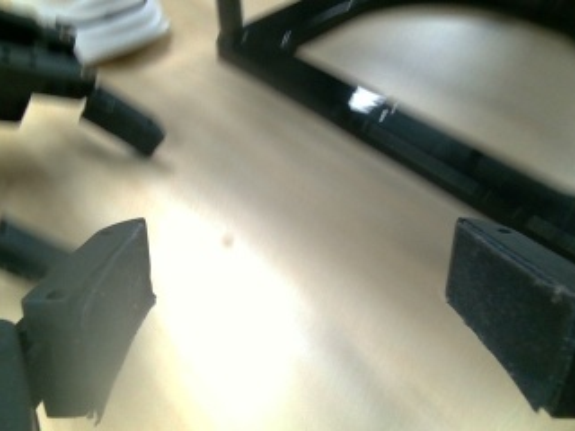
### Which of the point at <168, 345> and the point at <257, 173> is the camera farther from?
point at <257, 173>

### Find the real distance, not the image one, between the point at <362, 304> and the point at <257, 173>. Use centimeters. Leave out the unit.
8.5

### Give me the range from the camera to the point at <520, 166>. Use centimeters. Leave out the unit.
18.7

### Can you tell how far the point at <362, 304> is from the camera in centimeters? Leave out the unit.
15.6

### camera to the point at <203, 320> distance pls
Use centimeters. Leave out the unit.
15.3

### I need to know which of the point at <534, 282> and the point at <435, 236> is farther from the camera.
point at <435, 236>

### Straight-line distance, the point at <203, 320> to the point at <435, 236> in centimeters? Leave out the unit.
10.5

